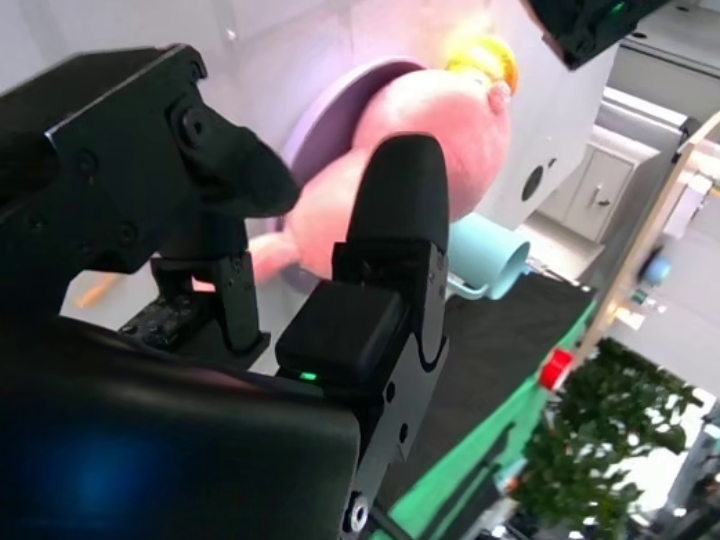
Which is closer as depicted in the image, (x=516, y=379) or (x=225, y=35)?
(x=225, y=35)

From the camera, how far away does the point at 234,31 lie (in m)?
0.299

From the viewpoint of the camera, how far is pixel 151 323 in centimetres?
12.9

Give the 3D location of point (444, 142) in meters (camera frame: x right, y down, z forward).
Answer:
(0.053, -0.079, 0.342)

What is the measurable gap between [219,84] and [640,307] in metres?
2.520

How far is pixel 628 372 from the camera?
12.133 feet

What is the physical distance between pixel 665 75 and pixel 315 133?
7.479 ft

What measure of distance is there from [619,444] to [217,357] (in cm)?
419.7

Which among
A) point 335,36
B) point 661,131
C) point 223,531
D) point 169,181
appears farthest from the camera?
point 661,131

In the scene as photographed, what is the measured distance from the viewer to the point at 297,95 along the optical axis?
36.0cm

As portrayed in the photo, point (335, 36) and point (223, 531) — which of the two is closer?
point (223, 531)

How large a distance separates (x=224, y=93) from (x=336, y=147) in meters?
0.100

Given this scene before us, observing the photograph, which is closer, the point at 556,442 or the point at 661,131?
the point at 661,131

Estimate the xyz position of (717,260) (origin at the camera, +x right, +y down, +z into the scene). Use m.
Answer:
(1.407, -0.038, 2.090)

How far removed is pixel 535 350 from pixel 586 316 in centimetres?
21.1

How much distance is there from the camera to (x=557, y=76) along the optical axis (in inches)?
27.05

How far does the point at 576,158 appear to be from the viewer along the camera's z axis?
3.051ft

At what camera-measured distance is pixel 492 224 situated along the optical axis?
60.2 cm

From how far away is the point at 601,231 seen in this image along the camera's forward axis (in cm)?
210.4

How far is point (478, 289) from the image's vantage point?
0.591 m

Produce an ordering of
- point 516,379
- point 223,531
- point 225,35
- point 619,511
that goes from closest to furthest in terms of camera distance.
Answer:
point 223,531 → point 225,35 → point 516,379 → point 619,511

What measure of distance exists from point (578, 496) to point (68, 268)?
4285 mm

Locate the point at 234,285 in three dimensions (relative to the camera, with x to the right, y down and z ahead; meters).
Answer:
(-0.031, 0.004, 0.138)
